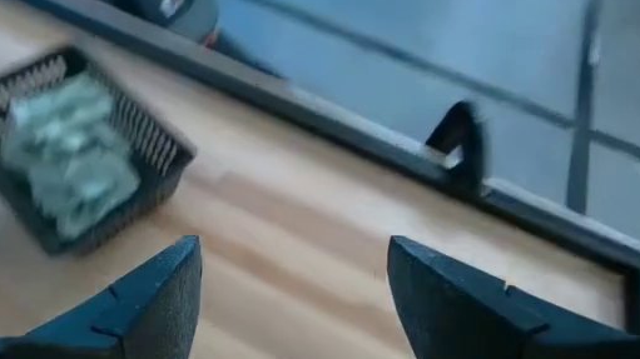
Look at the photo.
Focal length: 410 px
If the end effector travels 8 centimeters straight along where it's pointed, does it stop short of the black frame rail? Yes.
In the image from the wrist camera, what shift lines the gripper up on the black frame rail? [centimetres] 27.6 centimeters right and 11.3 centimeters down to line up with the black frame rail.
